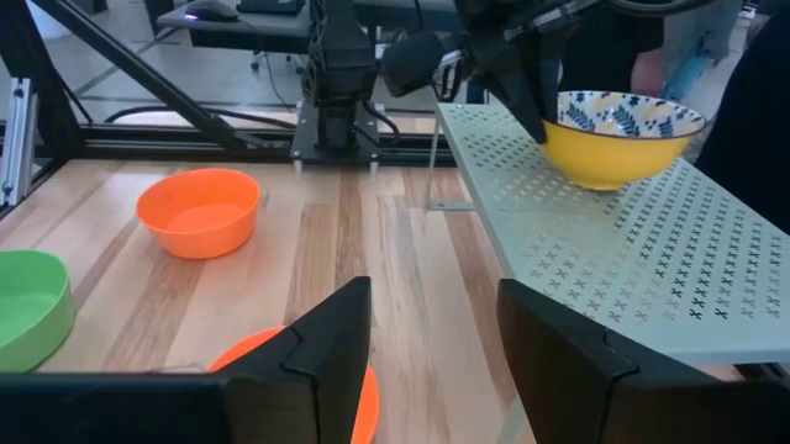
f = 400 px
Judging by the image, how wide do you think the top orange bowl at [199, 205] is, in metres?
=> 0.113 m.
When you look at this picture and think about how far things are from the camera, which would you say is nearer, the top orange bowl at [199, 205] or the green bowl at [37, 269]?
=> The green bowl.
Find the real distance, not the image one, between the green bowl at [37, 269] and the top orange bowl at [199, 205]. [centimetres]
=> 15.6 cm.
